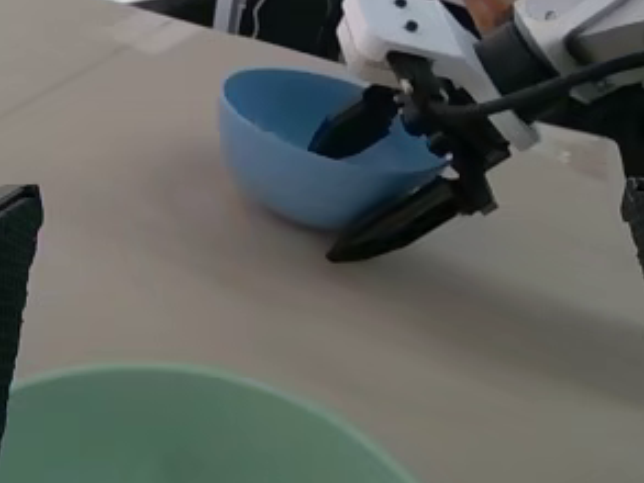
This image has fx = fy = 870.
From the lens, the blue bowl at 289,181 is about 42.8 cm away.
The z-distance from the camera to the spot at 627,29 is 35.8 cm.
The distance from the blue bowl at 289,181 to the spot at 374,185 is 4.2 cm.
